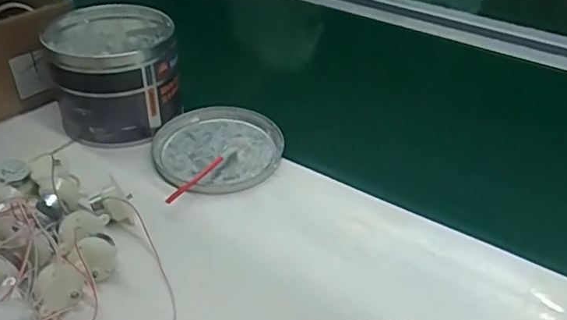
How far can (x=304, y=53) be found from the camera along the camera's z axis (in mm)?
1913

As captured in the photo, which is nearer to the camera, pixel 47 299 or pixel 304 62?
pixel 47 299

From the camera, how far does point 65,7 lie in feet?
1.77

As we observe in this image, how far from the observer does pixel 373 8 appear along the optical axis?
875mm

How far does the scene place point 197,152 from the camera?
519 mm

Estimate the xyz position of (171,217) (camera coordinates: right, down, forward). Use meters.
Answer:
(-0.097, 0.050, 0.440)

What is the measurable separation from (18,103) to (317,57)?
1510 millimetres

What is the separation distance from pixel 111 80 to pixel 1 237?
16.7cm

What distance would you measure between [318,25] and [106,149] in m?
1.44

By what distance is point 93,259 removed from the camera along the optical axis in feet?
1.23

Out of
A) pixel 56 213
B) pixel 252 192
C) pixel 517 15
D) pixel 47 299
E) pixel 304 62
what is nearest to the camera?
pixel 47 299

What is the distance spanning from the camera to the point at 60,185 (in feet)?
1.39

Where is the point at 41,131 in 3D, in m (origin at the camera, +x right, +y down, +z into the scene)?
(-0.260, -0.031, 0.545)

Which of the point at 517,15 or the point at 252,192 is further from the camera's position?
the point at 517,15

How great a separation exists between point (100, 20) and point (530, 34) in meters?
0.64

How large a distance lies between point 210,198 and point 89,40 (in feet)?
0.83

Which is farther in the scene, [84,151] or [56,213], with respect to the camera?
[84,151]

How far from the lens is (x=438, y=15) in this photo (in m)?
0.88

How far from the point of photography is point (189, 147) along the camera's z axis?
0.52 m

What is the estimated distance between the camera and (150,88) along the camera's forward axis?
19.70 inches

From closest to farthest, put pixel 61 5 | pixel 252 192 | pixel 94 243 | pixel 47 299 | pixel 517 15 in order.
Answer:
1. pixel 47 299
2. pixel 94 243
3. pixel 252 192
4. pixel 61 5
5. pixel 517 15

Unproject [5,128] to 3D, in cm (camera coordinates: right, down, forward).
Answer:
(-29.6, -3.4, 54.0)

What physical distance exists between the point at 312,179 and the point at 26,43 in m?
0.33
